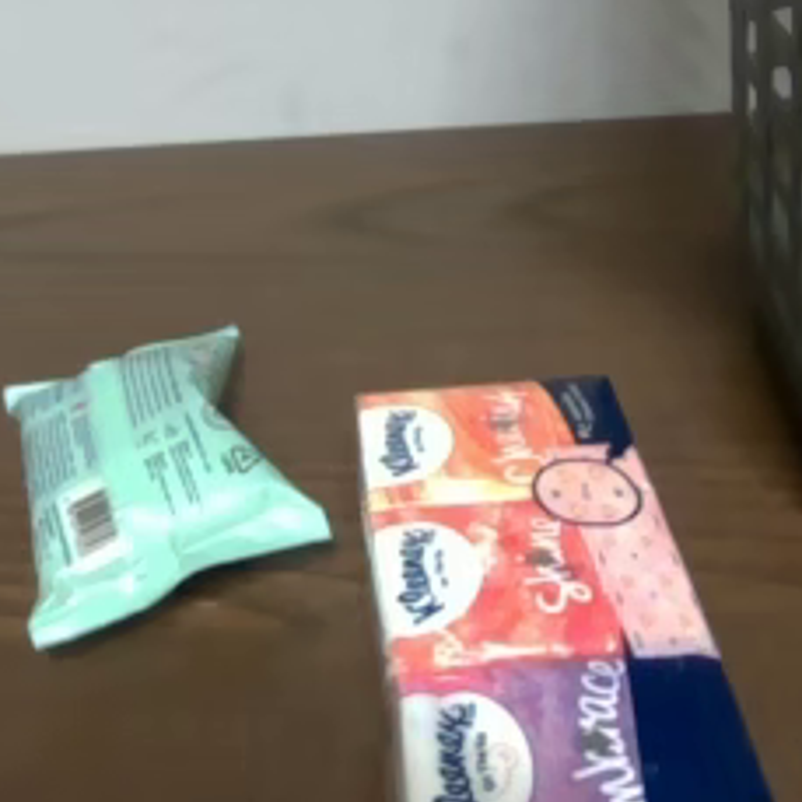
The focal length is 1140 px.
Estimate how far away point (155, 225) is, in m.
0.545
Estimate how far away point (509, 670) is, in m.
0.236
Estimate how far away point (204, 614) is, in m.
0.332
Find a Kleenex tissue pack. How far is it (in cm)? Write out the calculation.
Location: (551, 656)
Edges: (388, 685), (715, 650)
Size in the image = sqrt((715 - 388)**2 + (685 - 650)**2) = 329 px
True size ~ 7.0 cm
Depth = focal length * true size / size in the image = 1140 * 7.0 / 329 = 24.3 cm
